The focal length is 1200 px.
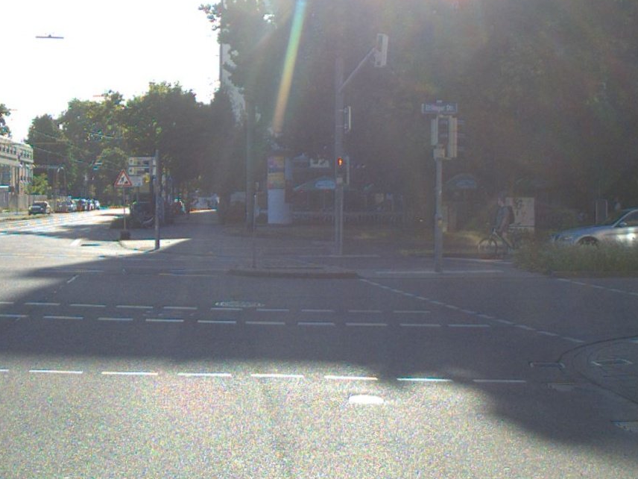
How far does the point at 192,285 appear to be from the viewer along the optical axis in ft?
72.2

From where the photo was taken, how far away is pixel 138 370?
1146 centimetres

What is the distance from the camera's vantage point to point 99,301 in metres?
18.8

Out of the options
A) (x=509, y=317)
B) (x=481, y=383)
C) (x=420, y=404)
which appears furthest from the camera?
(x=509, y=317)

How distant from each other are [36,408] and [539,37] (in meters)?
35.1

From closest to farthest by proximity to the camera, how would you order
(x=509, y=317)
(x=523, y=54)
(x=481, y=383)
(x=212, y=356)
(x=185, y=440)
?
1. (x=185, y=440)
2. (x=481, y=383)
3. (x=212, y=356)
4. (x=509, y=317)
5. (x=523, y=54)

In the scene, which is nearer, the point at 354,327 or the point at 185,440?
the point at 185,440

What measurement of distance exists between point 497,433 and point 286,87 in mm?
39316

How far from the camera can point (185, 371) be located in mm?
11483

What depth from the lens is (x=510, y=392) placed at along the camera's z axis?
1075 centimetres

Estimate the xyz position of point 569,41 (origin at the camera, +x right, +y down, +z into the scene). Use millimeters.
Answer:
(9349, -7089, 45610)

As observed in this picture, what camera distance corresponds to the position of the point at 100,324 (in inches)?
612

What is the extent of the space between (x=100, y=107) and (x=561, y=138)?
1620 inches

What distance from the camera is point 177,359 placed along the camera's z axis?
40.3ft

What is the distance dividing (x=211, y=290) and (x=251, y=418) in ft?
39.4

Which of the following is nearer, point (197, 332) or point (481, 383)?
point (481, 383)

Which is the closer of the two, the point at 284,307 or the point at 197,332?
the point at 197,332

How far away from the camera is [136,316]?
651 inches

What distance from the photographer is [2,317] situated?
1591 cm

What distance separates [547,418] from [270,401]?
2186 millimetres

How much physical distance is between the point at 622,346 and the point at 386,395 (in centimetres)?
457

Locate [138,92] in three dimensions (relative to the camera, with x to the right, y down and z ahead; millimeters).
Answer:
(-11654, -8997, 76949)

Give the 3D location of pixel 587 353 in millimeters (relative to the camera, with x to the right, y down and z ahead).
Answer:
(2967, 1194, 13584)
